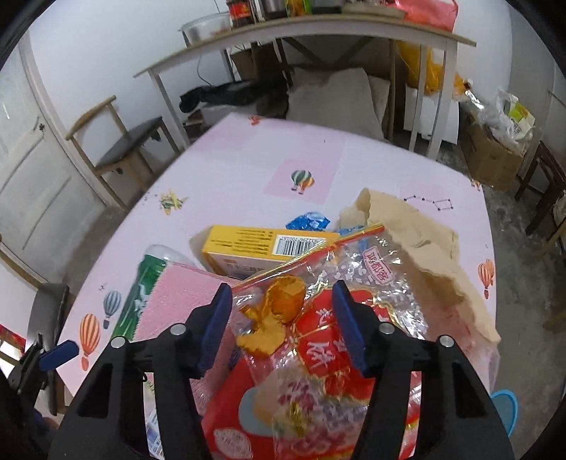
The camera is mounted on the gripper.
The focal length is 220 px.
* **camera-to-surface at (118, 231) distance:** 335 mm
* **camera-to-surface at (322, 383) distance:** 100 mm
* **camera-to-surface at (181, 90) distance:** 1027 mm
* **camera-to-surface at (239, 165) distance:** 376 mm
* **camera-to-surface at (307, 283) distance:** 137 mm
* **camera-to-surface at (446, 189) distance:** 263 mm
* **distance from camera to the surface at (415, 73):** 872 mm
